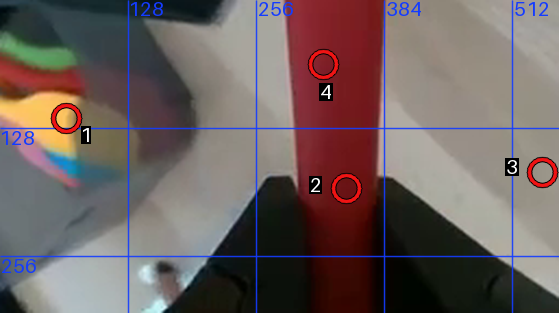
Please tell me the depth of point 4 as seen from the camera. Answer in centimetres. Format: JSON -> {"estimate_cm": 9.2}
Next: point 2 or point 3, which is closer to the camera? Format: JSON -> {"estimate": "point 2"}
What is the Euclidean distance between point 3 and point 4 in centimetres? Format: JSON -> {"estimate_cm": 18.6}
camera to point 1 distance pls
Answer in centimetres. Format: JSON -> {"estimate_cm": 34.9}
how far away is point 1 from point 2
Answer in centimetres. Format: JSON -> {"estimate_cm": 28.2}
